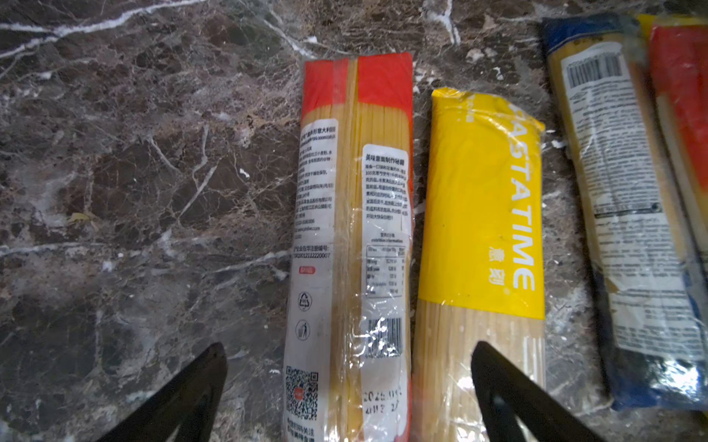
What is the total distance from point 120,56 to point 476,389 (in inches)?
12.88

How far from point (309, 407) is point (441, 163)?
0.167 meters

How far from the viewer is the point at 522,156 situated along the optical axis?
0.579ft

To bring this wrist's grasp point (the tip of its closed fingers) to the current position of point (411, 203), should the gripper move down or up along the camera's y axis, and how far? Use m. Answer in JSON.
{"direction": "up", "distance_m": 0.057}

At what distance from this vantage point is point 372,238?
15.6 centimetres

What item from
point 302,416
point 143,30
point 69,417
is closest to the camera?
point 302,416

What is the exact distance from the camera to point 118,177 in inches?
7.60

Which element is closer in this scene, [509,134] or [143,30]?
[509,134]

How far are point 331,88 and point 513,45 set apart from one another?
178 mm

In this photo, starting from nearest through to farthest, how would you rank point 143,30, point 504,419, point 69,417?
point 504,419, point 69,417, point 143,30

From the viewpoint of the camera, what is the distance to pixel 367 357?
0.144 m

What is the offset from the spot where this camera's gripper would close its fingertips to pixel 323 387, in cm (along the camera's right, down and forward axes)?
(-1.2, 4.1, 4.6)

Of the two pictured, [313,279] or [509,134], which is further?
[509,134]

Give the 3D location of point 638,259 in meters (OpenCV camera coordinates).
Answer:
(0.190, 0.029, 0.163)

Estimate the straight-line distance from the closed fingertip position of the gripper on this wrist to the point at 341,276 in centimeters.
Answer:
5.9

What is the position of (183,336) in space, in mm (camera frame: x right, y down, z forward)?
(-115, 81, 175)

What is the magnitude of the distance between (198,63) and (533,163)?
27.6 centimetres

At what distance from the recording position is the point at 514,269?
158 mm

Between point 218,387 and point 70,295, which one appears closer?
point 218,387

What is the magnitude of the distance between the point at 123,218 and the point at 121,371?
0.100 meters

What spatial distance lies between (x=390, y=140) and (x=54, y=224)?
0.255 m

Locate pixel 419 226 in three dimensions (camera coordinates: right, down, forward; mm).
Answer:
(56, 9, 193)

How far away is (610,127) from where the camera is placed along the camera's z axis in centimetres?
18.0

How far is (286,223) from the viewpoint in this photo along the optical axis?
191 mm

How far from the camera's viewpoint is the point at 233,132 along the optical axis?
0.663ft

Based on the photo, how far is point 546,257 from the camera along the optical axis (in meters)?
0.192

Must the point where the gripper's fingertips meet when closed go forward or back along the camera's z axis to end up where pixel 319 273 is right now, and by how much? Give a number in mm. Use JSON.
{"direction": "forward", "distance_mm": 59}
